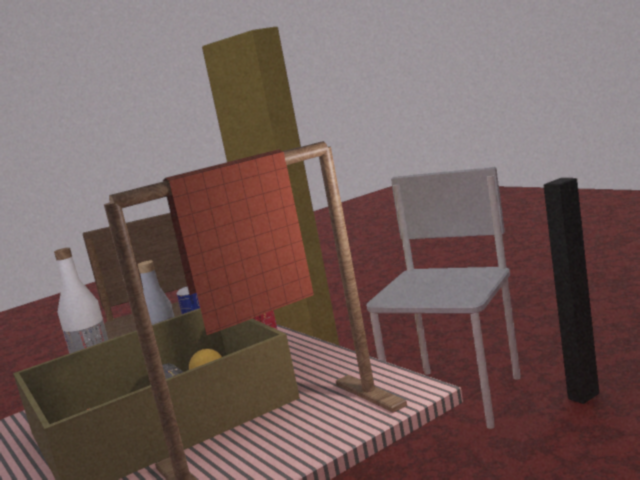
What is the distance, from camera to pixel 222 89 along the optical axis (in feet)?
8.61

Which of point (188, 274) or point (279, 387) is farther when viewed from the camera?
point (279, 387)

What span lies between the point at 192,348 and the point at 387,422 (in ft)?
1.63

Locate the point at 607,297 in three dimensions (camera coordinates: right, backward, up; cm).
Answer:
(139.5, -344.0, -27.9)

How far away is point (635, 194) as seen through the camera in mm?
5267

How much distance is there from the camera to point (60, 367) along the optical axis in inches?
50.99

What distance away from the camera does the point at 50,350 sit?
426.2 cm

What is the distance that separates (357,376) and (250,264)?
0.36 m

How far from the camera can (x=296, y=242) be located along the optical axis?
1061 mm

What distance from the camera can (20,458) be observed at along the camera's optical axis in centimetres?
120.2

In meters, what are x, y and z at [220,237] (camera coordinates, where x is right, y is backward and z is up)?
(-0.140, -0.994, 0.004)

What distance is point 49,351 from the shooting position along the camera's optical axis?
4247 millimetres

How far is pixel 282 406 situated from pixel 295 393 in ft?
0.10

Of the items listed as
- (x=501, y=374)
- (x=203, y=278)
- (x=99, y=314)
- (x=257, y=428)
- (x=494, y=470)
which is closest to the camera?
(x=203, y=278)

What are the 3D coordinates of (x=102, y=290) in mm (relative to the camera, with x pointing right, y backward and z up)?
(-909, -2964, -211)

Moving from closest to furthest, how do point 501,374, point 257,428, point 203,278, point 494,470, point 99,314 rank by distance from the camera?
point 203,278, point 257,428, point 99,314, point 494,470, point 501,374

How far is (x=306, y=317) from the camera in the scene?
8.533ft

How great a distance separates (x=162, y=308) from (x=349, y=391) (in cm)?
43.7

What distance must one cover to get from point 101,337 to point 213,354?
24.5 centimetres

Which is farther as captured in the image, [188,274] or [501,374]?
[501,374]

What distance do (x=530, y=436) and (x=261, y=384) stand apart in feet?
4.95

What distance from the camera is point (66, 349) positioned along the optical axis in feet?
13.86
